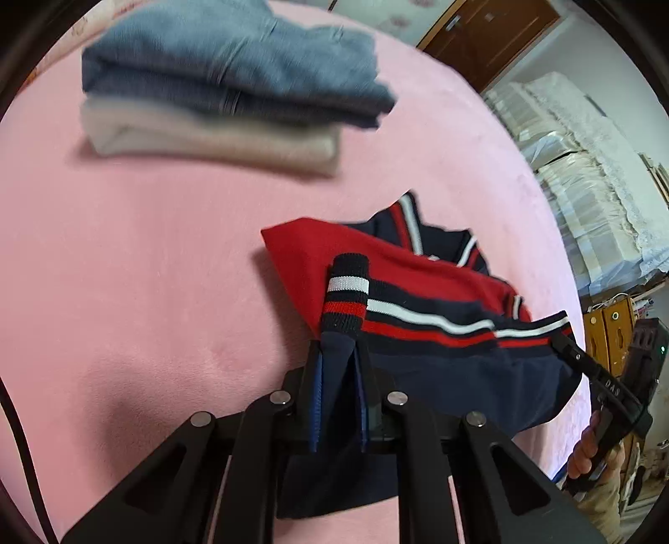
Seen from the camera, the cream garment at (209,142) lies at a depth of 17 cm.
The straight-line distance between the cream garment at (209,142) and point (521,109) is 188 cm.
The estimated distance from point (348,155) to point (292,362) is 22 cm.
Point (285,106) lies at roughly 16 cm from the camera.
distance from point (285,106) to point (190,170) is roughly 10 cm
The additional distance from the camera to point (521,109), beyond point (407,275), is 84 cm.
